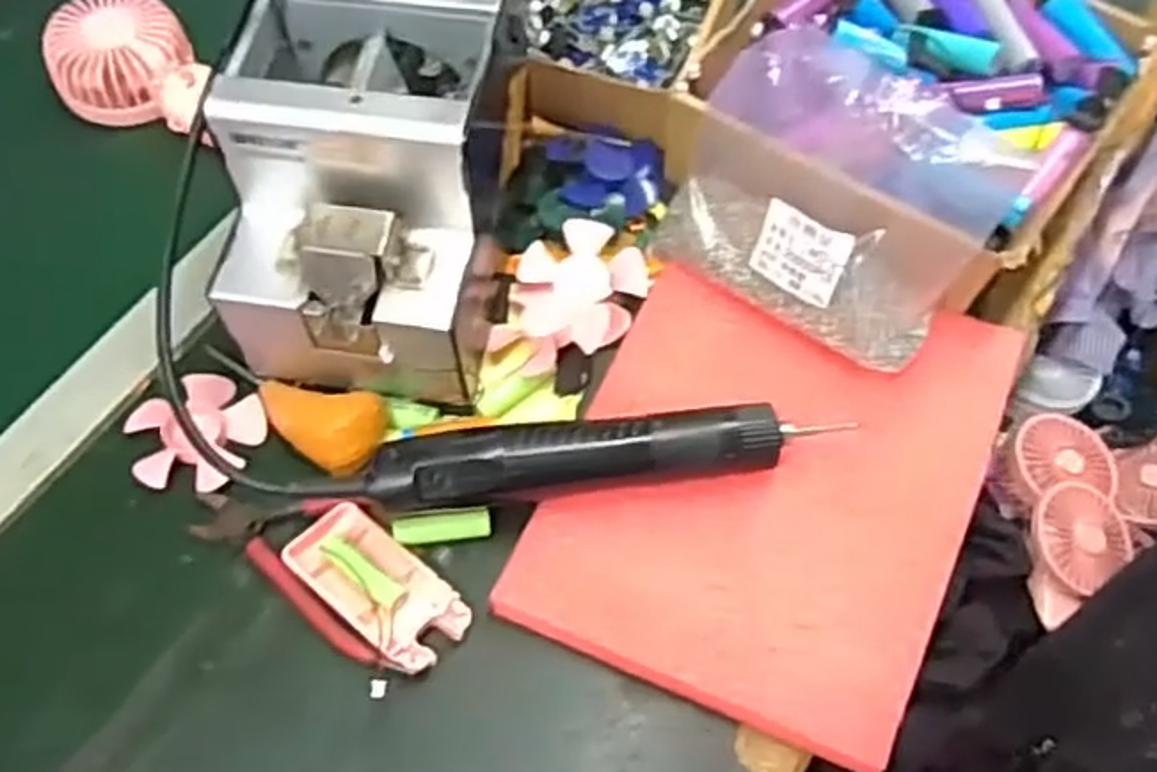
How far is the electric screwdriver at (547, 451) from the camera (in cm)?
49.6
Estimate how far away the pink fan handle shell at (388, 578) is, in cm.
49.8
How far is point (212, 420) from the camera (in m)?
0.541
